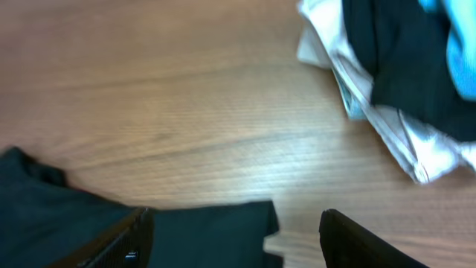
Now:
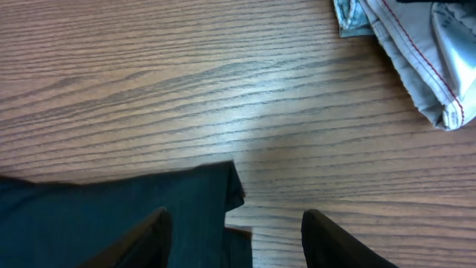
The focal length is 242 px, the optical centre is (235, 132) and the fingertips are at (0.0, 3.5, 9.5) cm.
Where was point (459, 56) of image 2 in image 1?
[416, 137]
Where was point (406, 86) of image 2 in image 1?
[392, 154]
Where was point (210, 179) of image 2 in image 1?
[255, 212]
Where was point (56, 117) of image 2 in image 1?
[152, 161]
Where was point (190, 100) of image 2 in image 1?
[246, 155]
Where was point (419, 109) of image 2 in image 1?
[404, 170]
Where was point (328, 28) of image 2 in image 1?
[340, 114]
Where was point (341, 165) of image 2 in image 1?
[352, 208]
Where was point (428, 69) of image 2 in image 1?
[401, 144]
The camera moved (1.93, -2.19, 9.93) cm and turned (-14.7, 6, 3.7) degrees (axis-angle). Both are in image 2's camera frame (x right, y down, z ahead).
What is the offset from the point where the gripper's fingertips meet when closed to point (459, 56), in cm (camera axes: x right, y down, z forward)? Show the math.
Same point in image 1: (416, 137)
Lens distortion: small
Without the rotation = (416, 137) rotated by (14.7, -6, -3.7) degrees = (382, 65)
Disparity in x = 382 - 459 = -77 px
Pixels from centre = 382 - 235 = 147 px
Depth = (focal length * move right - pixels from centre * move ahead) / disparity = (242 * 1.93 - 147 * 9.93) / (-77) = (467.06 - 1459.71) / (-77) = -992.65 / (-77) = 12.9 cm
Right of the camera = (x - centre x) * depth / focal length = (459 - 235) * 12.9 / 242 = 11.9 cm
Down from the camera = (y - centre y) * depth / focal length = (56 - 132) * 12.9 / 242 = -4.1 cm
Offset = (right, down, depth) - fingertips = (11.9, -4.1, 12.9) - (0.0, 3.5, 9.5) = (11.9, -7.6, 3.4) cm
Would the fingertips close on that exact spot? no
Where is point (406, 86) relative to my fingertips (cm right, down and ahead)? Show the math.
Same point in image 1: (392, 154)
Lens distortion: small
Without the rotation = (392, 154) rotated by (14.7, -6, -3.7) degrees = (359, 83)
Disparity in x = 359 - 406 = -47 px
Pixels from centre = 359 - 235 = 124 px
Depth = (focal length * move right - pixels from centre * move ahead) / disparity = (242 * 1.93 - 124 * 9.93) / (-47) = (467.06 - 1231.32) / (-47) = -764.26 / (-47) = 16.3 cm
Right of the camera: about 11.7 cm
Down from the camera: about -3.1 cm
Offset = (right, down, depth) - fingertips = (11.7, -3.1, 16.3) - (0.0, 3.5, 9.5) = (11.7, -6.6, 6.8) cm
Would the fingertips close on that exact spot? no
